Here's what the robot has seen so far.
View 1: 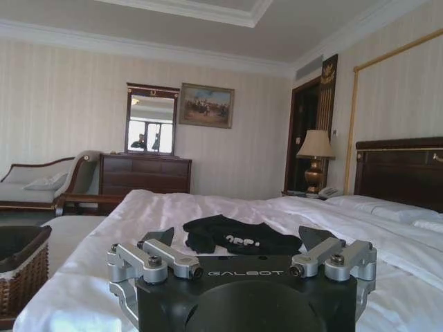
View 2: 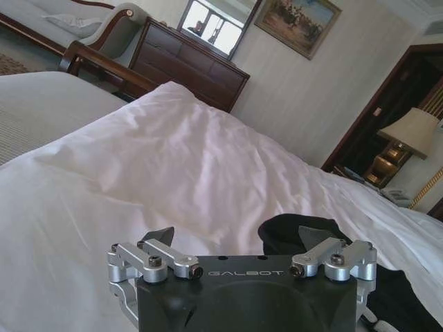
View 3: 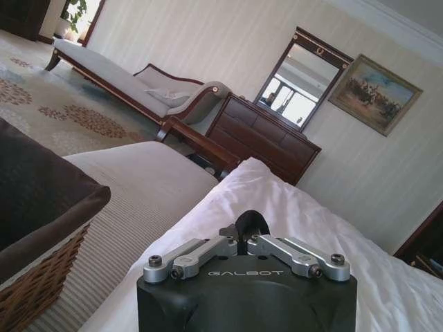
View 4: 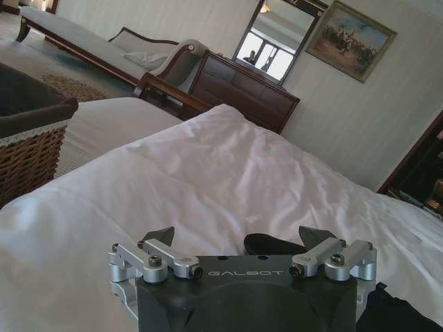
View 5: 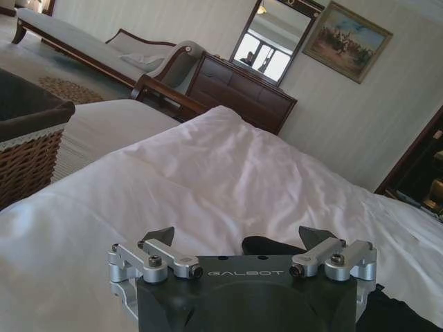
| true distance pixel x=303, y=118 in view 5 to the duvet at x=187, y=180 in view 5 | 3.09 meters |
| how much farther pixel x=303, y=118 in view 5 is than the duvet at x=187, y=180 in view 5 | 2.82 meters |
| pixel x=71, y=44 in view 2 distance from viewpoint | 1.33 meters |
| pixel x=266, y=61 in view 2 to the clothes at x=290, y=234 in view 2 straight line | 3.10 meters |
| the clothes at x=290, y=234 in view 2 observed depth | 0.42 meters |
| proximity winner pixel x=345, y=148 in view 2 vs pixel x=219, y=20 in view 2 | Pixel x=219, y=20 in view 2 |
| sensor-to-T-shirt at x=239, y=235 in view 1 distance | 0.99 meters |
